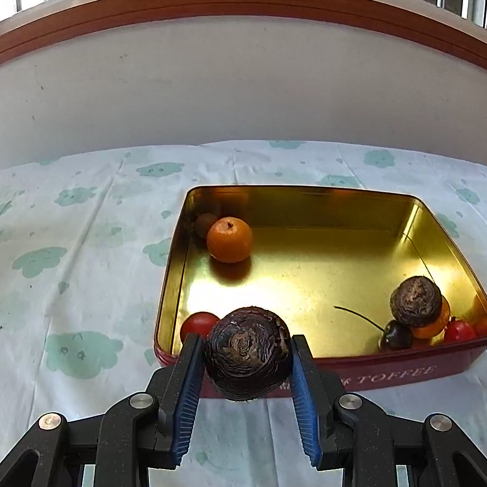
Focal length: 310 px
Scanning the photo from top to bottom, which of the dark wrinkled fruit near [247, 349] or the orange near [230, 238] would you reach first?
the orange

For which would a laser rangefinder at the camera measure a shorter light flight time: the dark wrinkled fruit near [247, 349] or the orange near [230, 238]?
the dark wrinkled fruit

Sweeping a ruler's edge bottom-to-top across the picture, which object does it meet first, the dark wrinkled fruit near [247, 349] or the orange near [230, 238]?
the dark wrinkled fruit

